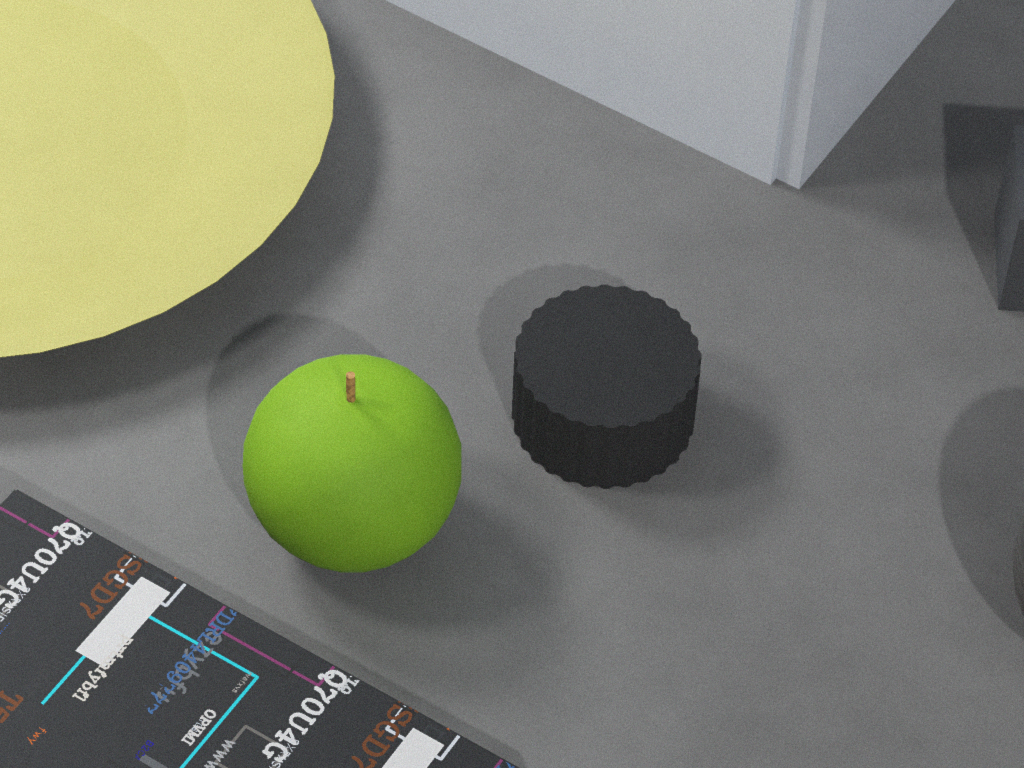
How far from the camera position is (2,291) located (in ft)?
2.885

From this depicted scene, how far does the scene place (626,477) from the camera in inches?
33.22

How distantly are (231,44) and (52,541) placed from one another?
0.699ft

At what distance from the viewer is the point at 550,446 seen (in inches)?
33.08

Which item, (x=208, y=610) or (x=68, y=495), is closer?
(x=208, y=610)

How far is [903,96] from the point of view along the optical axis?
0.952 meters

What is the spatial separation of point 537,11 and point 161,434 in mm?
189

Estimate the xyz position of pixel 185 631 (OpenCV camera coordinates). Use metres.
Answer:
(-0.086, 0.065, 0.778)

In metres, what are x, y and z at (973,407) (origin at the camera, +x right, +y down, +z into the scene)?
(0.136, 0.007, 0.870)

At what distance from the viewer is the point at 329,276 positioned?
0.896 m

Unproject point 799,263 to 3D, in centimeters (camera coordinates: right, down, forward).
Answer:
(8.8, -3.7, 90.4)

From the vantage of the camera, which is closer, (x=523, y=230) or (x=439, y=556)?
(x=439, y=556)

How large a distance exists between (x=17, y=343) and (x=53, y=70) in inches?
5.11

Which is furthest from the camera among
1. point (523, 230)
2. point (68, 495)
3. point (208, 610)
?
point (523, 230)

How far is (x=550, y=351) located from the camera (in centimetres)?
84.2

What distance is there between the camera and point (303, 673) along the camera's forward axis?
77.1cm

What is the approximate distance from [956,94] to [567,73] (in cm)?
12.6

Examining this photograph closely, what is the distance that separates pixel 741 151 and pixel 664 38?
0.145ft

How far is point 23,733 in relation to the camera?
75.7cm

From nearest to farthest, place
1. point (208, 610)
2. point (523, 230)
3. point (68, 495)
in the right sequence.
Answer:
point (208, 610)
point (68, 495)
point (523, 230)

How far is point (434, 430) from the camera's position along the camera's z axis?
79.9 cm

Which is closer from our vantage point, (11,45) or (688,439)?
(688,439)

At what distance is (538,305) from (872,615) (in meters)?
0.145
